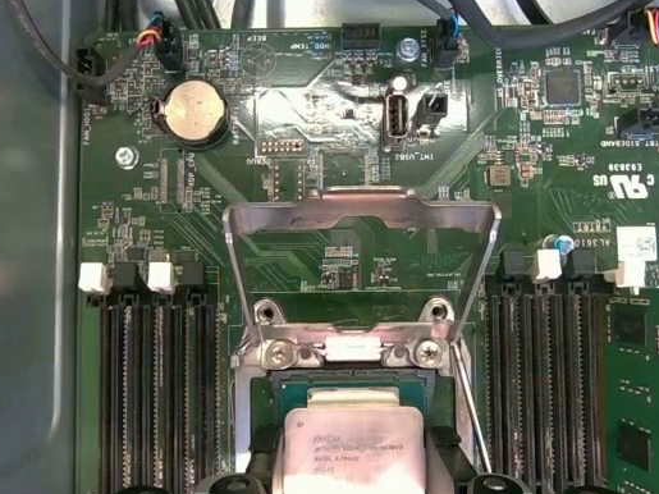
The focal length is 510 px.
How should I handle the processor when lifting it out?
Hold it by its edges and lift it straight up, without touching the contacts underneath or the socket pins.

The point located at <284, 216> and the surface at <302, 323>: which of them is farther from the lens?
the surface at <302, 323>

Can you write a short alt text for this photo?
Top-down view of a computer motherboard with an open processor socket frame and memory slots on both sides.

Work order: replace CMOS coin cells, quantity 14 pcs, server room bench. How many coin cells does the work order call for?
The work order calls for 14 pcs.

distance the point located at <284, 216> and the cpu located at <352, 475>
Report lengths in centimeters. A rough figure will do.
9 centimeters

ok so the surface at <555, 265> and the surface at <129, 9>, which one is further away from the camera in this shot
the surface at <129, 9>

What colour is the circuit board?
The circuit board is green.

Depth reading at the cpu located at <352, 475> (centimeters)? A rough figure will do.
15 centimeters

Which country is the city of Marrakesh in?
Morocco

